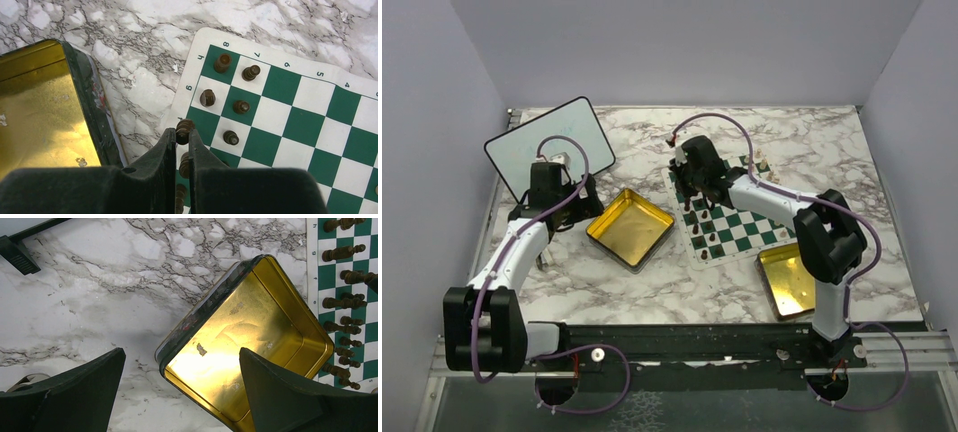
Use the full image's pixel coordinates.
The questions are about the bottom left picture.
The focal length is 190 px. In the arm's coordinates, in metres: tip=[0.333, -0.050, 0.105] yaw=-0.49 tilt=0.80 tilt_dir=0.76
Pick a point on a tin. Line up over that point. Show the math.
Tin: pixel (249, 320)
Where the gripper would land: (160, 334)
Offset right in the image ≈ 0.121 m
Offset up in the image ≈ 0.013 m
Image right, in the arm's axes = (cos(yaw), sin(yaw)) = (cos(-0.49), sin(-0.49)) = (0.882, -0.471)
Image up, in the arm's axes = (-sin(yaw), cos(yaw)) = (0.471, 0.882)
Move = offset right · image right + offset up · image up = 0.121 · (0.882, -0.471) + 0.013 · (0.471, 0.882) = (0.113, -0.046) m
Target = tip + move = (0.333, -0.050) + (0.113, -0.046) = (0.446, -0.096) m
Length of the move = √(0.113² + (-0.046)²) = 0.122 m
Lined up already (within 0.02 m)? 0.122 ≥ 0.02, so no
